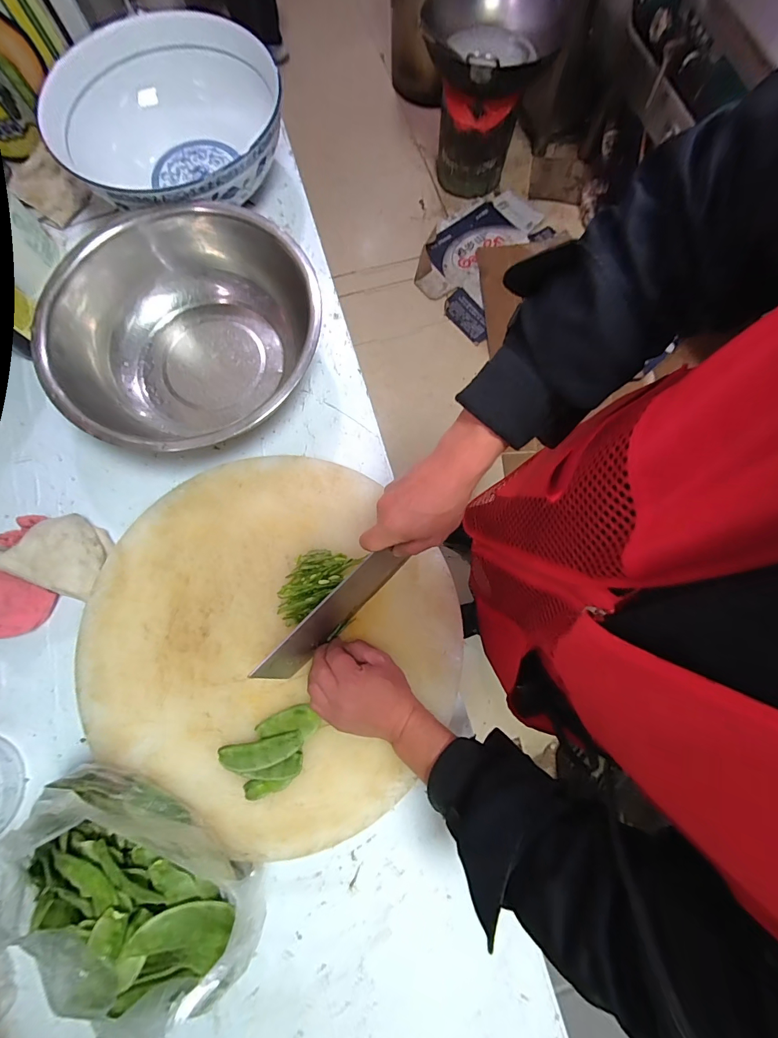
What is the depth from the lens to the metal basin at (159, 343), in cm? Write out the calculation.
Edge pixels: (32, 327), (321, 327)
Real span across the line of sight ≈ 41.1 cm
Apparent span = 321 − 32 = 289 px
Focal length ≈ 400 px
Distance from the camera = focal length × real span / apparent span = 400 × 41.1 / 289 = 56.9 cm
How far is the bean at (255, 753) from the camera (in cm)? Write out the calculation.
Edge pixels: (219, 763), (303, 744)
Real span across the line of sight ≈ 9.6 cm
Apparent span = √((303 − 219)² + (763 − 744)²) = 86 px
Distance from the camera = focal length × real span / apparent span = 400 × 9.6 / 86 = 44.7 cm
